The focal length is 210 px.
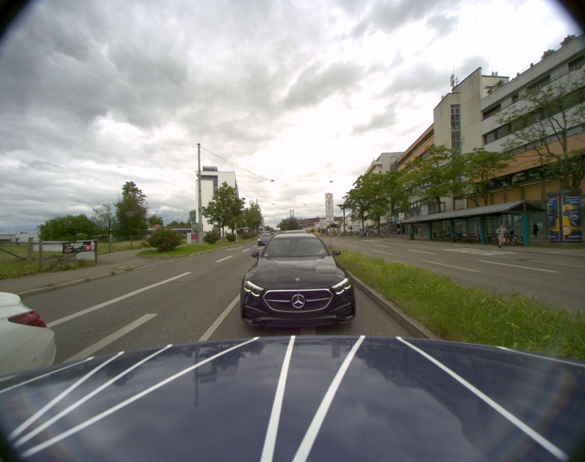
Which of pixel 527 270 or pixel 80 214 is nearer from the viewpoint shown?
pixel 527 270

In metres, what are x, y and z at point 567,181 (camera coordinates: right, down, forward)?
(22.96, -4.33, 17.20)

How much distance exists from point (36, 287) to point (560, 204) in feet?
95.6

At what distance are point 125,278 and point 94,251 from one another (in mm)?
3678

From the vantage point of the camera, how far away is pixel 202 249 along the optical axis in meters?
17.9

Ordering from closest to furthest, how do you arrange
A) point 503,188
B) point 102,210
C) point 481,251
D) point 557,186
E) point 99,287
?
point 99,287, point 481,251, point 557,186, point 503,188, point 102,210

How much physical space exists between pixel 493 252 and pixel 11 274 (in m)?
26.5

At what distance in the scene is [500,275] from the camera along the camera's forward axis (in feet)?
25.4

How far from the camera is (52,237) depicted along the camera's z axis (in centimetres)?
3558

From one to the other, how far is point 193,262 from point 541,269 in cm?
1722

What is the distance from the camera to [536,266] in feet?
32.0

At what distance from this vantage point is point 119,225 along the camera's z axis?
4501cm

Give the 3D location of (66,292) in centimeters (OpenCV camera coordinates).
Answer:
(-712, 186, 643)

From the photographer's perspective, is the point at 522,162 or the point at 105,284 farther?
the point at 522,162

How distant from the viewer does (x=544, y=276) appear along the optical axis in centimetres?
766

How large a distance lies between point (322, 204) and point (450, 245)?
1518cm

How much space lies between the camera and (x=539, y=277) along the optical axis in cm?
755

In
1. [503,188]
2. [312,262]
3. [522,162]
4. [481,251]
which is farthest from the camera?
[503,188]

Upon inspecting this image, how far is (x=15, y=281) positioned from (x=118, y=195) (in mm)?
50186

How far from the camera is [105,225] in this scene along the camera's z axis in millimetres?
44839

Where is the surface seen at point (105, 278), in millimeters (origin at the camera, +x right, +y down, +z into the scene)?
(-7300, 1737, 7959)

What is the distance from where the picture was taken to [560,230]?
15.0 meters
